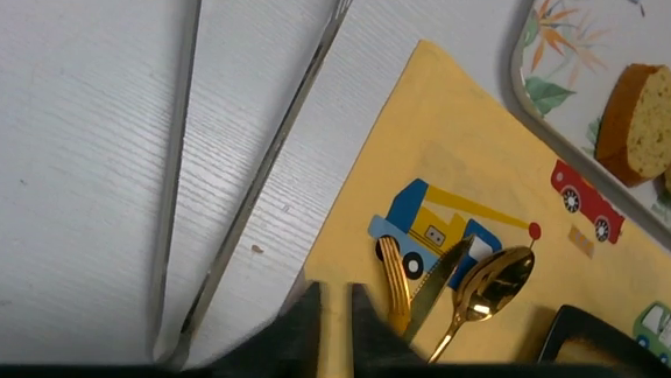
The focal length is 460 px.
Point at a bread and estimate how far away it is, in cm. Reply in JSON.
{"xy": [636, 140], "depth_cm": 37.4}
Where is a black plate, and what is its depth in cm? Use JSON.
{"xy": [574, 323], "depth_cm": 34.9}
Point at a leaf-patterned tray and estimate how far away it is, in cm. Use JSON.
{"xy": [606, 14], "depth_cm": 39.2}
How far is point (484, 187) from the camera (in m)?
0.334
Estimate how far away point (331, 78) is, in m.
0.280
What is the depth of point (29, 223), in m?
0.213
